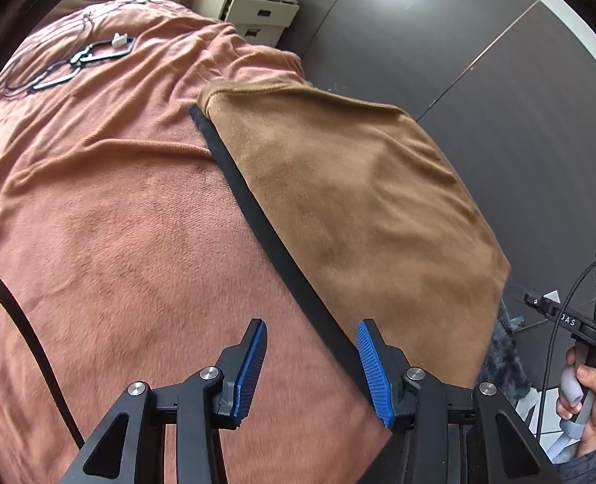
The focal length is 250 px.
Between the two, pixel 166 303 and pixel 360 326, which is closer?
pixel 360 326

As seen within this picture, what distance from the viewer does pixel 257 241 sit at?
0.18 metres

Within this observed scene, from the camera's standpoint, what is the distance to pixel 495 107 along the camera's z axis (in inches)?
25.01

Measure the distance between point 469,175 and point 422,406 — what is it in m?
1.10

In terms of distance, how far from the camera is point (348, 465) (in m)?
0.12

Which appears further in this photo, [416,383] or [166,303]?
[166,303]

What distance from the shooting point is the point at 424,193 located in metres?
0.22

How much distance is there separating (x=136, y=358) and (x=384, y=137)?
0.29 meters

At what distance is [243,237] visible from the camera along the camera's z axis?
0.18 meters

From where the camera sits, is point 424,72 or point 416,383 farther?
point 424,72

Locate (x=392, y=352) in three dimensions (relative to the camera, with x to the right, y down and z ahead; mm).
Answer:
(35, 42, 84)

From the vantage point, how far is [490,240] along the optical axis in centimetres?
23.4

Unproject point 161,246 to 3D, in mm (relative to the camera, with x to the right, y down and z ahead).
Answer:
(-91, 2, 151)

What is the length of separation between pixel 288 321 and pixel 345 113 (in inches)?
8.25

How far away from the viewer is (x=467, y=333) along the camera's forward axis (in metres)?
0.15

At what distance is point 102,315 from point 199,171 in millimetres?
130

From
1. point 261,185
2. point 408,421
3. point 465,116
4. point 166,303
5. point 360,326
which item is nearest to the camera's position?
point 408,421

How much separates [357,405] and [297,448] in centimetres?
5.3

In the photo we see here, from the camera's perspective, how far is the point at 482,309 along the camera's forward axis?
17.2cm

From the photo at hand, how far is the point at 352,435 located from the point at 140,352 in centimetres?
15.0

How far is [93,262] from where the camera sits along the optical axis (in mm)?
126

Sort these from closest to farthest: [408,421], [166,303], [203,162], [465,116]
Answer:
1. [408,421]
2. [166,303]
3. [203,162]
4. [465,116]

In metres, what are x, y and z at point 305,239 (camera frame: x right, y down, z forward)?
(0.005, -0.001, 0.150)
